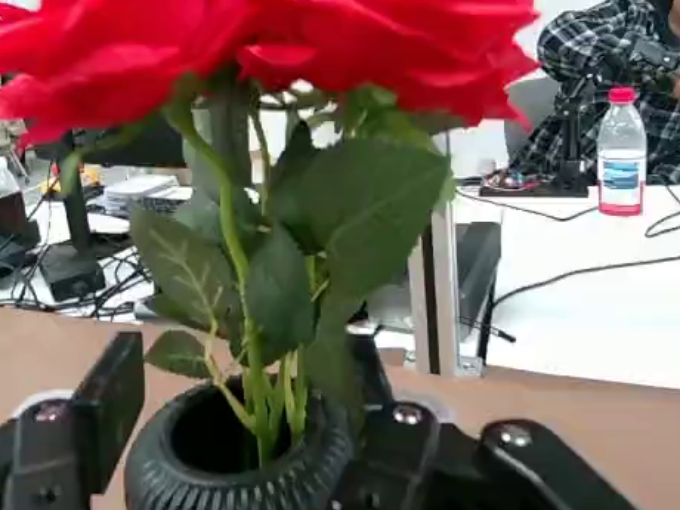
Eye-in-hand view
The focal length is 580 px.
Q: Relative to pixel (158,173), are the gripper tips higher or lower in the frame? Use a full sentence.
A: The gripper tips are lower in the frame.
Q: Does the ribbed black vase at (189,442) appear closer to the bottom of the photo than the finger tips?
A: Yes.
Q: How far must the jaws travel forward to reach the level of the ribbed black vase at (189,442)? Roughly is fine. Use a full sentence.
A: The remaining forward travel before the fingers are even with the ribbed black vase at (189,442) is 9 cm.
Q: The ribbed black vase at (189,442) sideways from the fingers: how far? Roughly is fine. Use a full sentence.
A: In the left-right direction, the ribbed black vase at (189,442) is displaced from the claw by 3 cm left.
